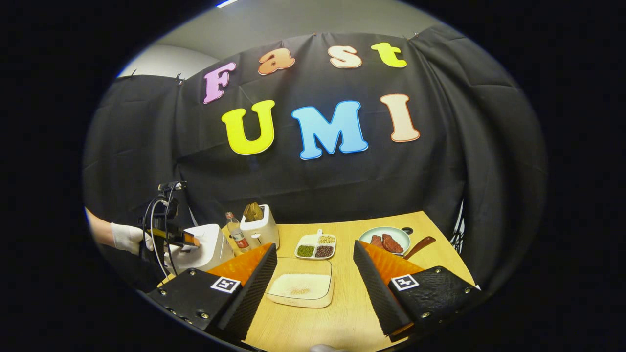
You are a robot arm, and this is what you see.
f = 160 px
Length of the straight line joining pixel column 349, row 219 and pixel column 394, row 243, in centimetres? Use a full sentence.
The vector from pixel column 349, row 219 to pixel column 394, row 243 has a length of 36.5 cm.
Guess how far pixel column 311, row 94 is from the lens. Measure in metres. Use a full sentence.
The camera is separated from pixel column 311, row 94 by 0.698 m.
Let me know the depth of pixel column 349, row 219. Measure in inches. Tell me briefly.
The depth of pixel column 349, row 219 is 32.2 in.
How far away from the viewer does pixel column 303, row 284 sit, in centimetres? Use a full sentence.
Pixel column 303, row 284 lies at roughly 38.2 cm from the camera.
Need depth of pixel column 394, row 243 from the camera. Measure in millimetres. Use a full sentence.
Pixel column 394, row 243 has a depth from the camera of 465 mm.
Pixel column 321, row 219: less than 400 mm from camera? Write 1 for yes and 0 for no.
0
